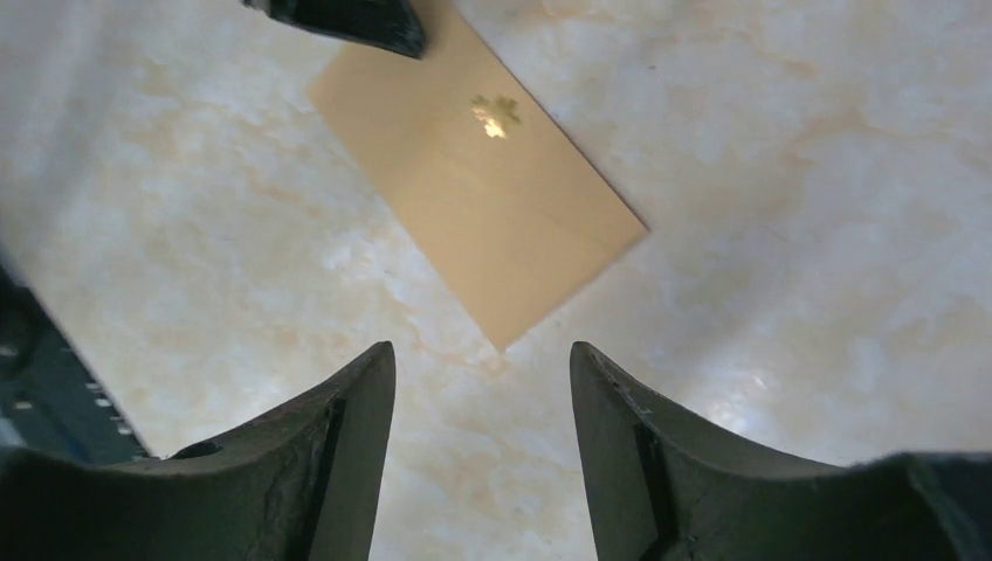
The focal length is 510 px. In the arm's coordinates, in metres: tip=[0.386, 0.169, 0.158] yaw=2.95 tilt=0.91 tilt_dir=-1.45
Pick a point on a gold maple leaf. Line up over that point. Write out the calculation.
Gold maple leaf: pixel (497, 116)
Going straight down, the gripper lands at: (581, 316)
Offset right in the image ≈ -0.049 m
Offset up in the image ≈ 0.115 m
Image right, in the arm's axes = (cos(yaw), sin(yaw)) = (cos(2.95), sin(2.95)) = (-0.982, 0.190)
Image up, in the arm's axes = (-sin(yaw), cos(yaw)) = (-0.190, -0.982)
Move = offset right × image right + offset up × image up = -0.049 × (-0.982, 0.190) + 0.115 × (-0.190, -0.982) = (0.026, -0.122) m
Target = tip + move = (0.386, 0.169) + (0.026, -0.122) = (0.412, 0.047) m
Distance to move = √(0.026² + (-0.122)²) = 0.125 m
Lined up before the move (within 0.02 m)? 0.125 ≥ 0.02, so no
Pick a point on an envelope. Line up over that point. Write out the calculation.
Envelope: pixel (518, 222)
Going straight down, the gripper lands at: (581, 316)
Offset right in the image ≈ -0.036 m
Offset up in the image ≈ 0.053 m
Image right, in the arm's axes = (cos(yaw), sin(yaw)) = (cos(2.95), sin(2.95)) = (-0.982, 0.190)
Image up, in the arm's axes = (-sin(yaw), cos(yaw)) = (-0.190, -0.982)
Move = offset right × image right + offset up × image up = -0.036 × (-0.982, 0.190) + 0.053 × (-0.190, -0.982) = (0.025, -0.059) m
Target = tip + move = (0.386, 0.169) + (0.025, -0.059) = (0.411, 0.110) m
Distance to move = √(0.025² + (-0.059)²) = 0.064 m
Lined up before the move (within 0.02 m)? 0.064 ≥ 0.02, so no
